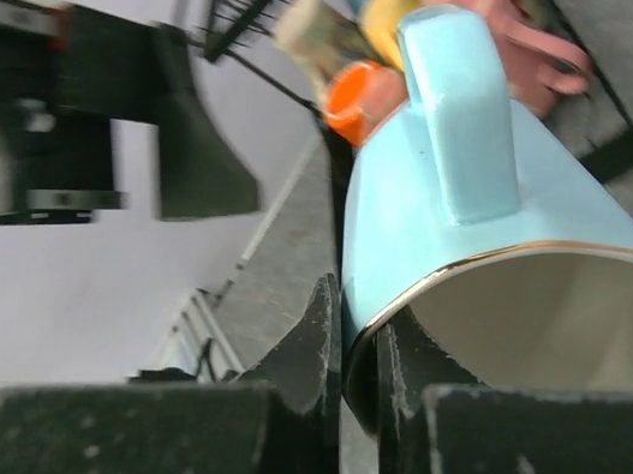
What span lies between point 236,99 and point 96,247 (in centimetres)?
29.6

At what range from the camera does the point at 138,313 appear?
85.2 centimetres

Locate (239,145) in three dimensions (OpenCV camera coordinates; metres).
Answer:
(-0.116, -0.141, 0.814)

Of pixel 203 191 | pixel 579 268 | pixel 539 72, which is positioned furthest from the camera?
pixel 539 72

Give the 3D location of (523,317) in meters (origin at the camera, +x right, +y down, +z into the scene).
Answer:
(0.063, 0.025, 0.154)

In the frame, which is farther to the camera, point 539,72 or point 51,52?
point 539,72

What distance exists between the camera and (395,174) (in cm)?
13.3

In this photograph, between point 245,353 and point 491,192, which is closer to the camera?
point 491,192

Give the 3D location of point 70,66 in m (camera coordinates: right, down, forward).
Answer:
(-0.111, -0.077, 0.245)

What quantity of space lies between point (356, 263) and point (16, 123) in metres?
0.186

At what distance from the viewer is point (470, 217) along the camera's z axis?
0.102 m

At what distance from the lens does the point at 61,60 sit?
0.806ft

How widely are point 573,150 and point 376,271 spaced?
1.250ft

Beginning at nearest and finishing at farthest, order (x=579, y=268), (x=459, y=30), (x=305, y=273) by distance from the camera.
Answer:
(x=459, y=30), (x=579, y=268), (x=305, y=273)

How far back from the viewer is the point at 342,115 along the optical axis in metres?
0.532

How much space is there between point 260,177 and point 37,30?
61.5 cm

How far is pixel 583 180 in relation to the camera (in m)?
0.118

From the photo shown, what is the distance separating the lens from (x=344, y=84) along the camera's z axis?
0.548 meters

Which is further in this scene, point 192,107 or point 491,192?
point 192,107

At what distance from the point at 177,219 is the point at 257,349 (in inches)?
17.88

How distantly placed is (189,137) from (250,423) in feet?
0.748

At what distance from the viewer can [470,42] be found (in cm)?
8.9

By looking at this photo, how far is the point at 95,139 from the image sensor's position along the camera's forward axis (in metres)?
0.264
